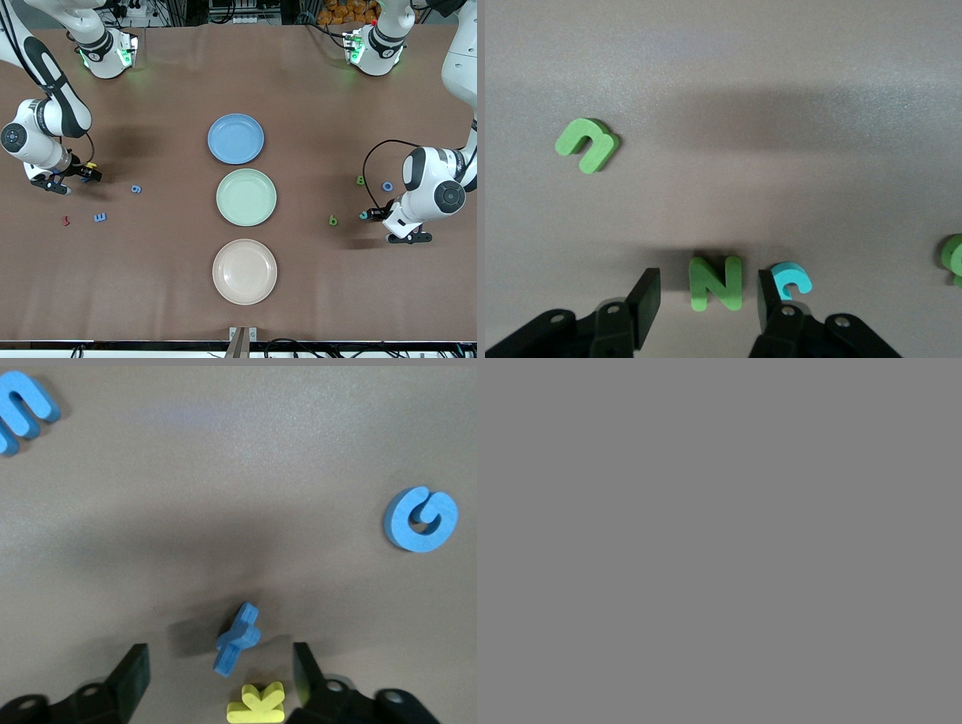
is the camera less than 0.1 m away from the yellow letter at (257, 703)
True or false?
false
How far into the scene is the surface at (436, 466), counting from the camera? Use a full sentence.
The range from the camera to the surface at (436, 466) is 0.140 m.
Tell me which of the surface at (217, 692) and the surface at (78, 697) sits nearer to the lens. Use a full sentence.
Of the surface at (217, 692) and the surface at (78, 697), the one in front from the camera's view is the surface at (78, 697).
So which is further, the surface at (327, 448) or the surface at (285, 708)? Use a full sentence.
Measured from the camera, the farther of the surface at (327, 448) and the surface at (285, 708) is the surface at (285, 708).
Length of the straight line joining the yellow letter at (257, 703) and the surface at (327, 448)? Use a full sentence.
Taking depth into account, the yellow letter at (257, 703) and the surface at (327, 448) are 0.140 m apart.
